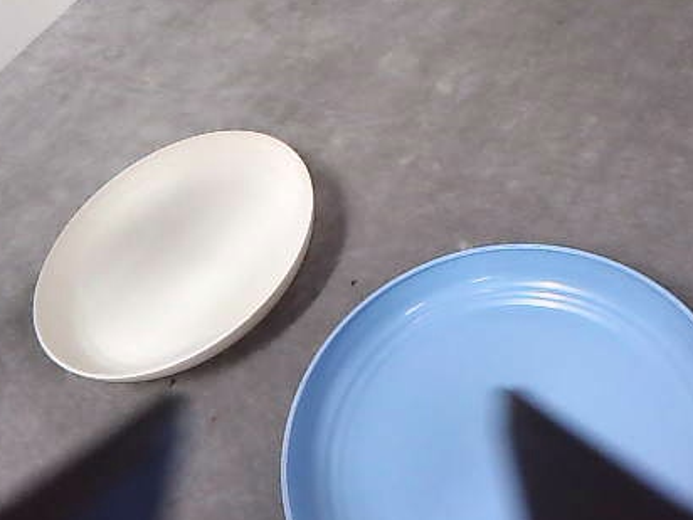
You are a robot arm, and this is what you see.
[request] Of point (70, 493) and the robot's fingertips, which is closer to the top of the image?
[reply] the robot's fingertips
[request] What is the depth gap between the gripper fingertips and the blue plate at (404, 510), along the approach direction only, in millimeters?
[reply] roughly 170 mm
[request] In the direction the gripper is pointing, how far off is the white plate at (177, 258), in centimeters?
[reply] roughly 36.5 cm
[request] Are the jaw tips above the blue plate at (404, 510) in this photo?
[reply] yes
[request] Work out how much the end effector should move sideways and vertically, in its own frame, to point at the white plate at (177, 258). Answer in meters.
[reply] left: 0.108 m / down: 0.129 m
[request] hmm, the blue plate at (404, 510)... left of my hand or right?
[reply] right
